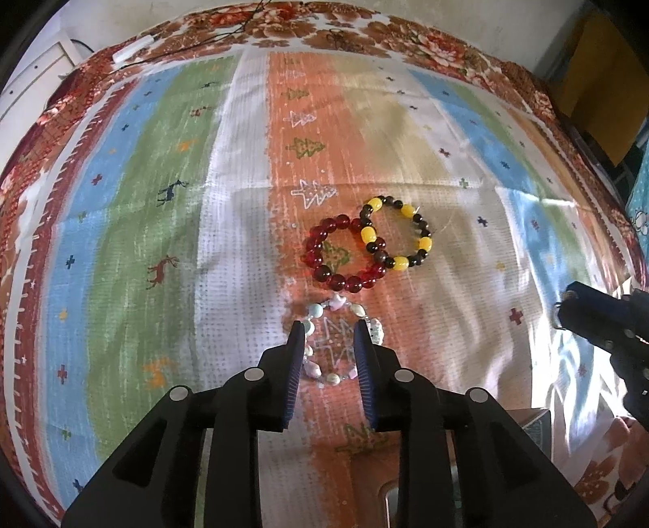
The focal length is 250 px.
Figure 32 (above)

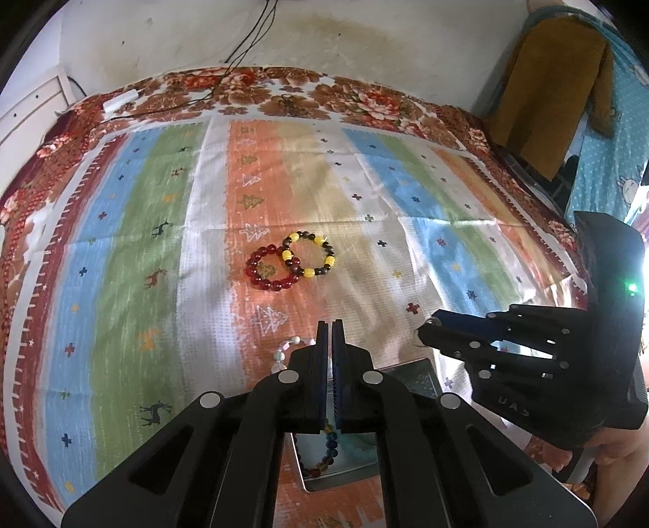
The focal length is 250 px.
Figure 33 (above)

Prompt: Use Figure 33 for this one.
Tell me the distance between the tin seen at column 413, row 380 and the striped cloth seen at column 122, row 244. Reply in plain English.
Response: The distance from the tin seen at column 413, row 380 to the striped cloth seen at column 122, row 244 is 40.5 centimetres.

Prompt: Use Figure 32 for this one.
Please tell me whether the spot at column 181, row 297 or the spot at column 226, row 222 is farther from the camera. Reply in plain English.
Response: Of the two, the spot at column 181, row 297 and the spot at column 226, row 222, the farther is the spot at column 226, row 222.

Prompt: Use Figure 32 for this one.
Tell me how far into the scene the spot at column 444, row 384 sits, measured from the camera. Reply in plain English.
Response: From where the picture was taken, the spot at column 444, row 384 is about 17.4 centimetres away.

